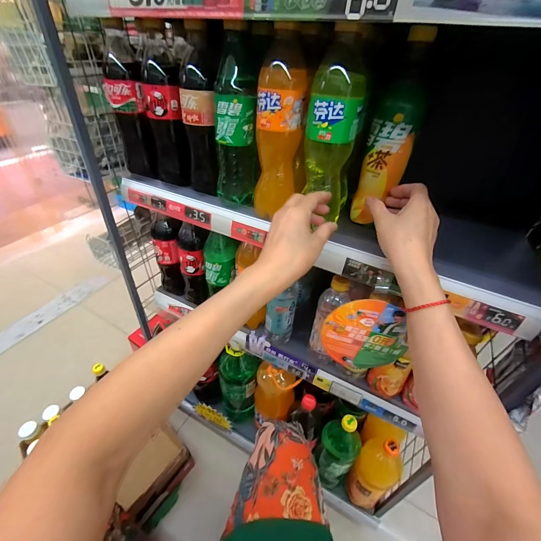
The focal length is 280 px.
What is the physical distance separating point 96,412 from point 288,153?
36.4 centimetres

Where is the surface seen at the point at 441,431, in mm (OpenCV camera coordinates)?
(156, 147, 255)

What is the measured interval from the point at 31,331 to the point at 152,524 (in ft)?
2.94

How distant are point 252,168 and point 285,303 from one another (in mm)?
257

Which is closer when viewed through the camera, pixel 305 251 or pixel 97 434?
pixel 97 434

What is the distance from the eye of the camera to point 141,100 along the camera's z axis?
0.47 m

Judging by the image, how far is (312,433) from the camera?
2.128 feet

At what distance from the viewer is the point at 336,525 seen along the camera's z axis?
2.782ft

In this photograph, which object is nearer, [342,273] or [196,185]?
[342,273]

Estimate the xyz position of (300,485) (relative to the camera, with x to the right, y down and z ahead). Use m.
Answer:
(0.051, 0.371, 0.484)

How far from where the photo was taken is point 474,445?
233mm

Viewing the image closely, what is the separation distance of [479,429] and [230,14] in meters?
0.47

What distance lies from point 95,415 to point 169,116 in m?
0.44

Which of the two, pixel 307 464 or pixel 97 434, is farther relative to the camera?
pixel 307 464

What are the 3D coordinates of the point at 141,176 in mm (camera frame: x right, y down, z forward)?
(-251, -182, 543)

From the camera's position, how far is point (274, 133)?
0.38 m

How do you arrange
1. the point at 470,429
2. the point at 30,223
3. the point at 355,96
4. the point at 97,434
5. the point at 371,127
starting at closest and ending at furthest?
the point at 97,434
the point at 470,429
the point at 355,96
the point at 371,127
the point at 30,223

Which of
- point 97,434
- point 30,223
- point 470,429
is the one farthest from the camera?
point 30,223

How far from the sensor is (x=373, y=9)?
24.3 cm

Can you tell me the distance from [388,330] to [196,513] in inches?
31.99

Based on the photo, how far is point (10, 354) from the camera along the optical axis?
3.617 feet

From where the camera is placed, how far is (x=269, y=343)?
0.61 m

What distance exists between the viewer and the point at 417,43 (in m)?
0.33
